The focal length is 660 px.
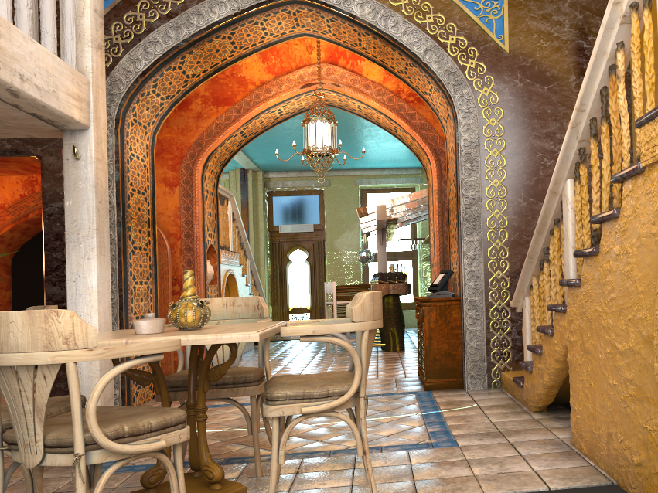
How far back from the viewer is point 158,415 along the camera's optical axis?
3.12 metres

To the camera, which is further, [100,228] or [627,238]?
[100,228]

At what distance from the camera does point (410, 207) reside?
1303cm

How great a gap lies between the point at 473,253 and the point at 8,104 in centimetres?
441

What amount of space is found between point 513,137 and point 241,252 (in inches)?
318

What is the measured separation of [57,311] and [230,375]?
70.1 inches

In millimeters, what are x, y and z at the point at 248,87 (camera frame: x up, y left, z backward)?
(2446, 1227, -10783)

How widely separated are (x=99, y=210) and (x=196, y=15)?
3013mm

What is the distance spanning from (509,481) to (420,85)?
5515mm

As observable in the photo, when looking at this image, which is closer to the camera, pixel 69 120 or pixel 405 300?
pixel 69 120

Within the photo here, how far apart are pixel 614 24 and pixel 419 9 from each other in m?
4.15

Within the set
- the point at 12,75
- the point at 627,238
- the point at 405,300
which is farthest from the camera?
the point at 405,300

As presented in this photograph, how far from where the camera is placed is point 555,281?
5.12m

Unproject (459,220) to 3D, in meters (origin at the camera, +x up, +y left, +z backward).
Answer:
(0.29, -1.44, -7.24)

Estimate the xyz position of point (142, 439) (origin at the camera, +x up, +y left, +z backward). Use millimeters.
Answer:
(-837, 772, -3023)

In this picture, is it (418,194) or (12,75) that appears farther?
(418,194)

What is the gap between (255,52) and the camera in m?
8.66

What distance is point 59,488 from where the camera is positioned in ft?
15.0

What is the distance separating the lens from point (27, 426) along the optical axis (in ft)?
9.62

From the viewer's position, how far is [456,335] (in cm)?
725

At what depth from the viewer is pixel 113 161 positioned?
24.5 feet

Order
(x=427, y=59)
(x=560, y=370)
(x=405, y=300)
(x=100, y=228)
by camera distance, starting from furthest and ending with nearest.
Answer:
(x=405, y=300)
(x=427, y=59)
(x=100, y=228)
(x=560, y=370)

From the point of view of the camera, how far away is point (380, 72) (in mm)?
10546
